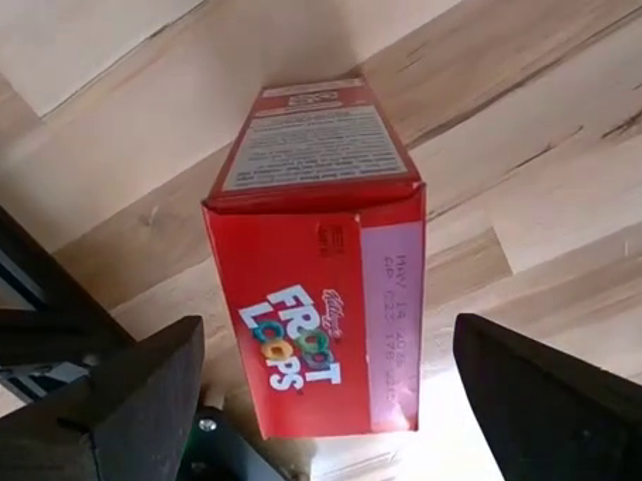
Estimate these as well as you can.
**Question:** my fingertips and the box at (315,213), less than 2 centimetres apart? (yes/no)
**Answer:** no

